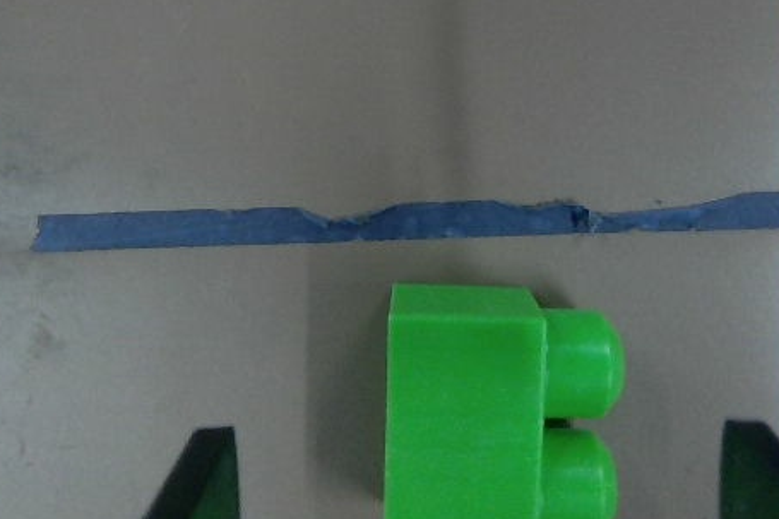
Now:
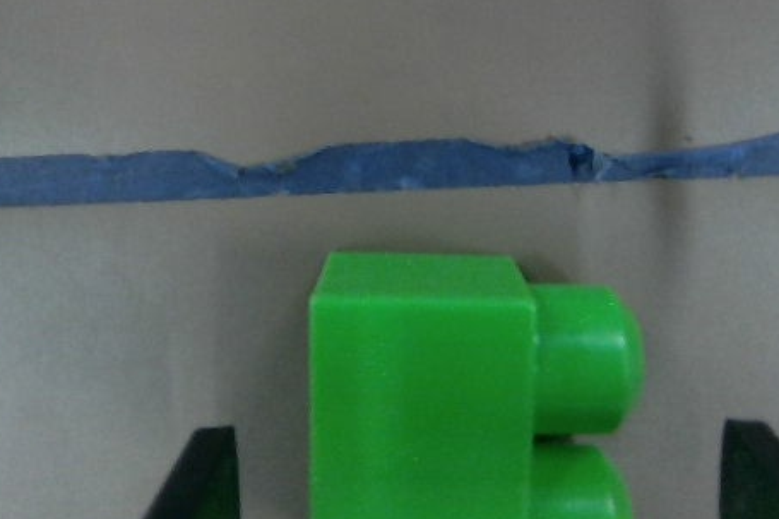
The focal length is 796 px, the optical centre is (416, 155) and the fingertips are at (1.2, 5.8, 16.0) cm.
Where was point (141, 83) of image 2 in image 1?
[257, 157]
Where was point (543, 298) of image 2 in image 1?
[551, 319]
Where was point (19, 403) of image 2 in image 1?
[159, 396]
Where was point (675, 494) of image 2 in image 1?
[651, 471]
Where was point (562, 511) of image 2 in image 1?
[564, 476]
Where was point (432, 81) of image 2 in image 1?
[470, 157]
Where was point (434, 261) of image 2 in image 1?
[471, 290]
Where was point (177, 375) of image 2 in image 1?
[277, 376]
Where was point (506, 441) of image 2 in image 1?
[524, 422]
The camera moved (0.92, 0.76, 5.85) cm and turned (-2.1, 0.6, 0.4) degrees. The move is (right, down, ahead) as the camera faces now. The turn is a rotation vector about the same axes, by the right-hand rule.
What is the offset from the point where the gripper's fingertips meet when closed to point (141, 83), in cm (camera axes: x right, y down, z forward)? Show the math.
In image 1: (257, 157)
Lens distortion: small
Corrected for the turn = (257, 157) rotated by (2.1, -0.6, -0.4) degrees = (248, 129)
Shift in x = 248 − 141 = 107 px
Pixels from centre = 248 − 416 = -168 px
Depth = (focal length × move right − pixels from centre × move ahead) ÷ shift = (796 × 0.92 − (-168) × 5.85) ÷ 107 = (732.32 − (-982.8)) ÷ 107 = 1715.12 ÷ 107 = 16.0 cm
Right of the camera = (x − centre x) × depth ÷ focal length = (141 − 416) × 16.0 ÷ 796 = -5.5 cm
Down from the camera = (y − centre y) × depth ÷ focal length = (83 − 155) × 16.0 ÷ 796 = -1.4 cm
From the fingertips = (right, down, depth) − fingertips = (-5.5, -1.4, 16.0) − (1.2, 5.8, 16.0) = (-6.7, -7.2, 0.0) cm
Between the fingers? no
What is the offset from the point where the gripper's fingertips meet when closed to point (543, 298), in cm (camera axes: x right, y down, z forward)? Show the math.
In image 1: (551, 319)
Lens distortion: small, but the parallax is too slight for a reliable depth
Depth by eye ≈ 14.6 cm
Right of the camera = (x − centre x) × depth ÷ focal length = (543 − 416) × 14.6 ÷ 796 = 2.3 cm
Down from the camera = (y − centre y) × depth ÷ focal length = (298 − 155) × 14.6 ÷ 796 = 2.6 cm
From the fingertips = (right, down, depth) − fingertips = (2.3, 2.6, 14.6) − (1.2, 5.8, 16.0) = (1.1, -3.2, -1.4) cm
Between the fingers? no
